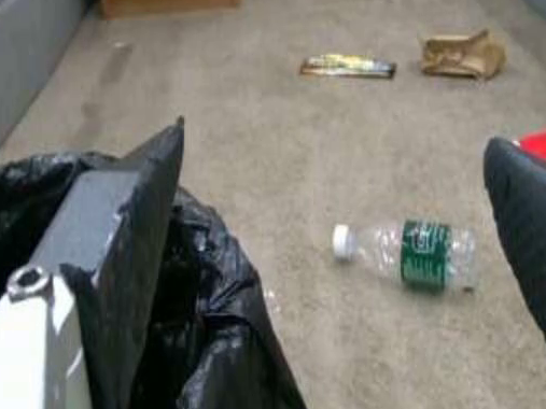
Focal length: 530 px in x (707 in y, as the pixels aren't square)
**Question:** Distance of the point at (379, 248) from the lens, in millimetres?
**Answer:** I'd estimate 699 mm.

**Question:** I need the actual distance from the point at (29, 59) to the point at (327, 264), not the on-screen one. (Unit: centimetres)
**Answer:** It's about 78.4 cm.

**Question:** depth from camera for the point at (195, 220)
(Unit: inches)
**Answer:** The camera is 11.7 in from the point at (195, 220).

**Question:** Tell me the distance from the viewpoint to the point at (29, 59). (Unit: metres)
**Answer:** Maybe 1.136 m.

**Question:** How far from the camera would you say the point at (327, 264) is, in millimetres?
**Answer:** 729 mm or so.

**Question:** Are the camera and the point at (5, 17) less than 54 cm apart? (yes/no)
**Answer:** No

